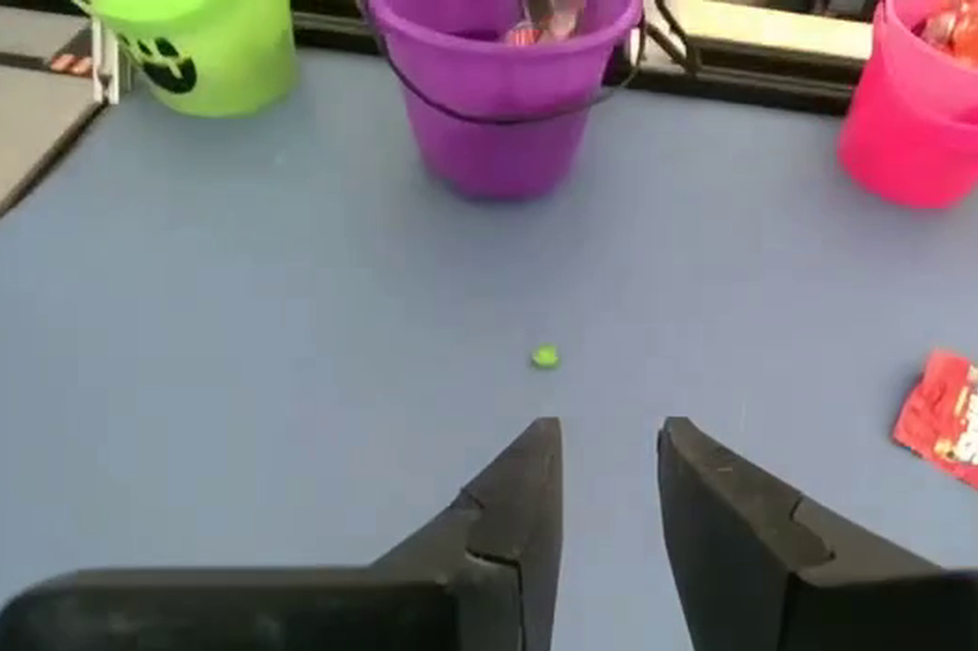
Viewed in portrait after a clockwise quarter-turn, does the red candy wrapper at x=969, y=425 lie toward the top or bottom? bottom
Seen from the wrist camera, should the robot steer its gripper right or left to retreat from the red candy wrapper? left
